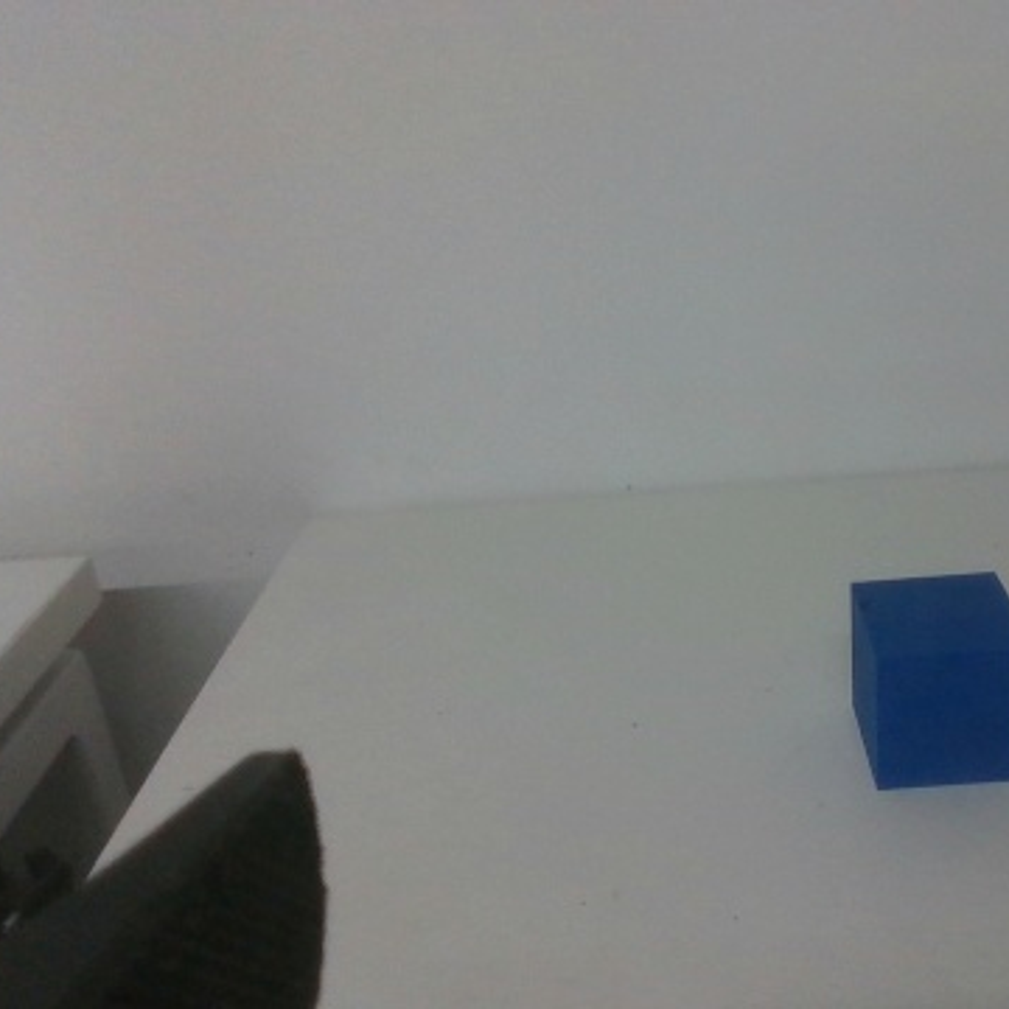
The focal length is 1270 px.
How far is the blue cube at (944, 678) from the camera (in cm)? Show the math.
Physical size: about 7.0 cm
Opposite edges: (937, 579), (952, 783)
Size in pixels = sqrt((952 - 937)^2 + (783 - 579)^2) = 205 px
Distance from the camera = focal length * physical size / size in pixels = 1270 * 7.0 / 205 = 43.4 cm
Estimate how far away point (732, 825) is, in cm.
41.0
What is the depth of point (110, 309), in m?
0.624
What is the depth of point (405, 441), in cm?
65.3
